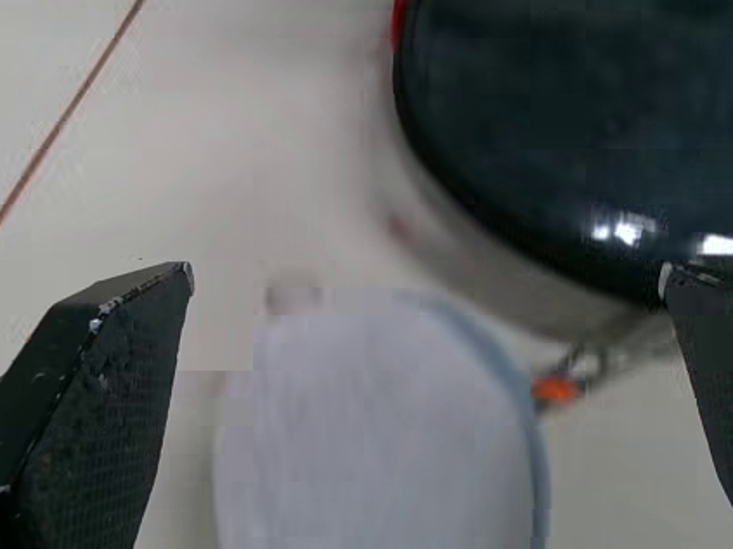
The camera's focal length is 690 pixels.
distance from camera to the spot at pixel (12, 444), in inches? 2.3 in
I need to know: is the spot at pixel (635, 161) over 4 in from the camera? yep
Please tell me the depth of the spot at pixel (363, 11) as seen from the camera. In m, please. 0.258 m
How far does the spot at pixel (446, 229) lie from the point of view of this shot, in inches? 8.3 in
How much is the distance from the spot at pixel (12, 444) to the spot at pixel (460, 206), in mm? 165 mm
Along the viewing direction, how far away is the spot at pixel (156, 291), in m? 0.089 m
